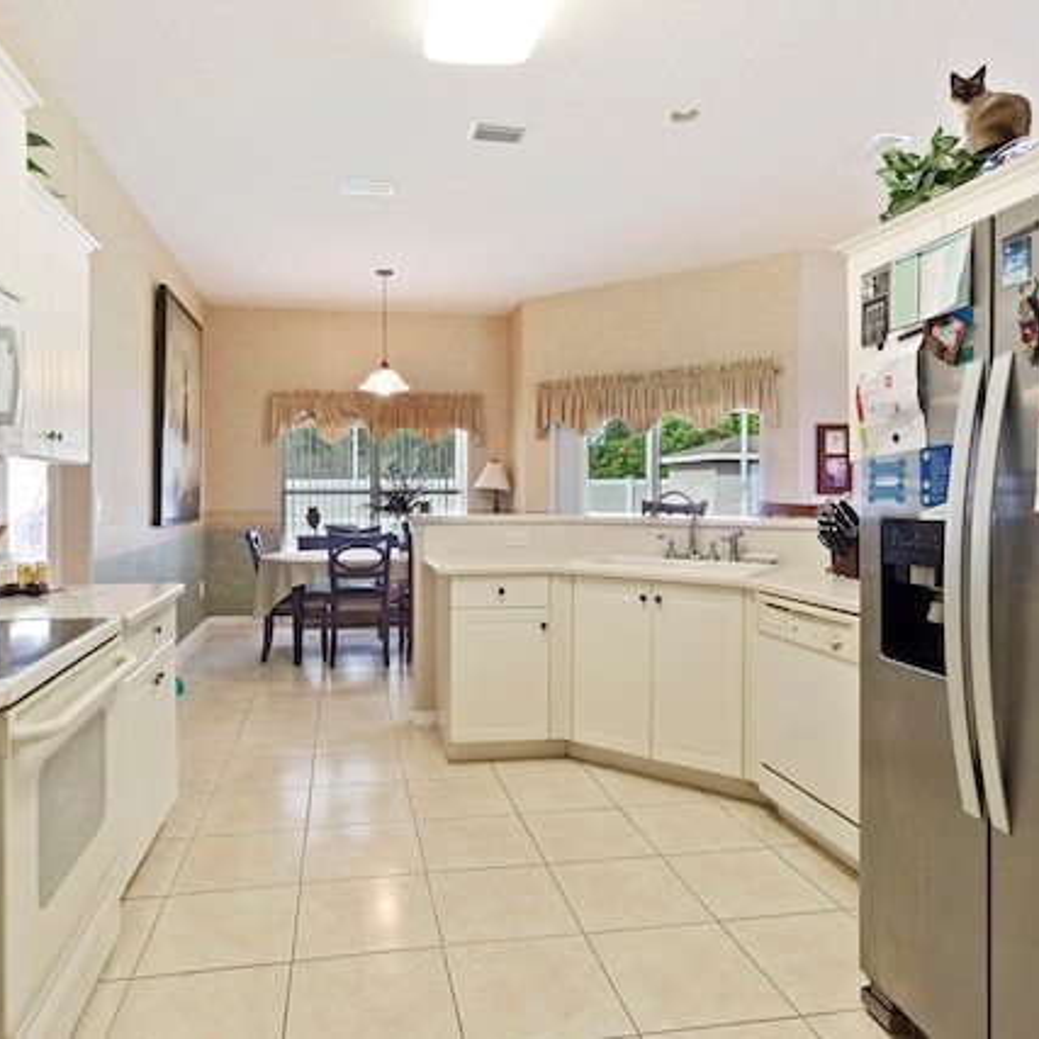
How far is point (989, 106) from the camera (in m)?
1.715
